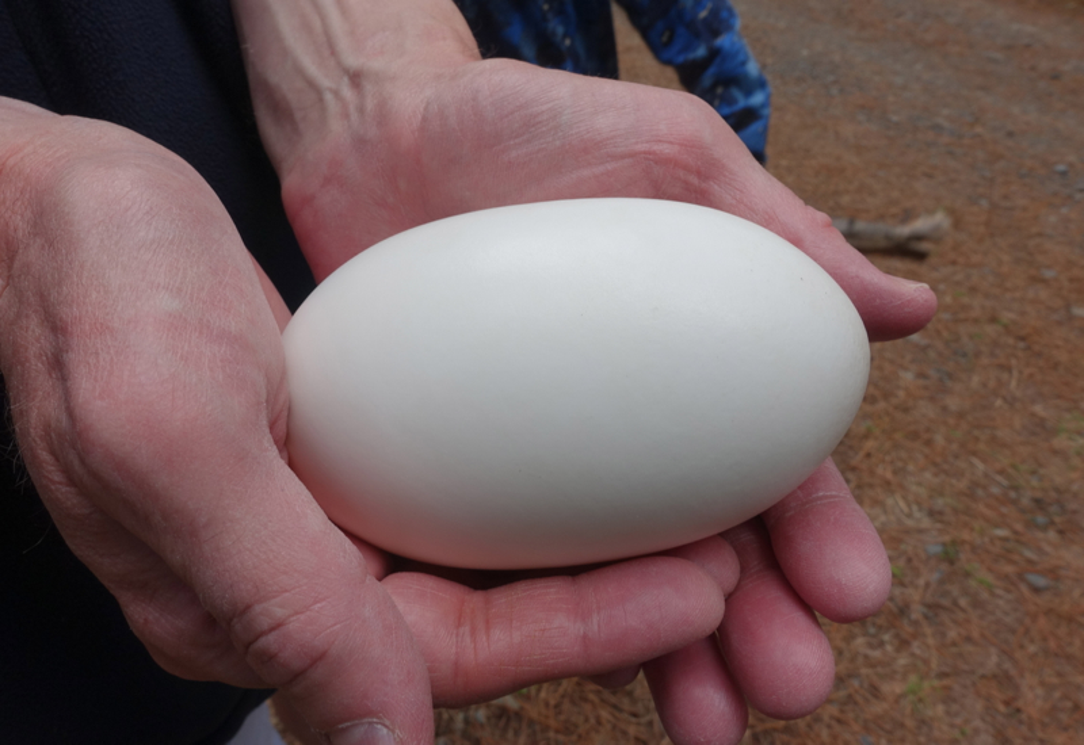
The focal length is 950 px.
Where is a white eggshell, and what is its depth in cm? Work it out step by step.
Location: (568, 382)
Edge pixels: (292, 411), (865, 350)
Size in the image = √((865 − 292)² + (411 − 350)²) = 576 px
Physical size ≈ 11.8 cm
Distance = focal length × physical size ÷ size in the image = 950 × 11.8 ÷ 576 = 19.5 cm
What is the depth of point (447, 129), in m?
0.26
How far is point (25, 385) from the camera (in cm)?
17.5
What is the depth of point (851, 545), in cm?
22.6
